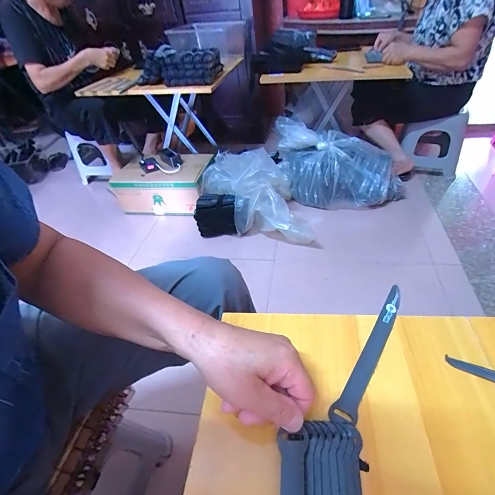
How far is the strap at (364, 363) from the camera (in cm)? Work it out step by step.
Endpoints: (393, 285), (344, 414)
Real size ≈ 15.6 cm
Size in pixels = sqrt((393 - 344)^2 + (414 - 285)^2) = 138 px
Focal length ≈ 290 px
Distance = focal length * real size / size in pixels = 290 * 15.6 / 138 = 32.8 cm
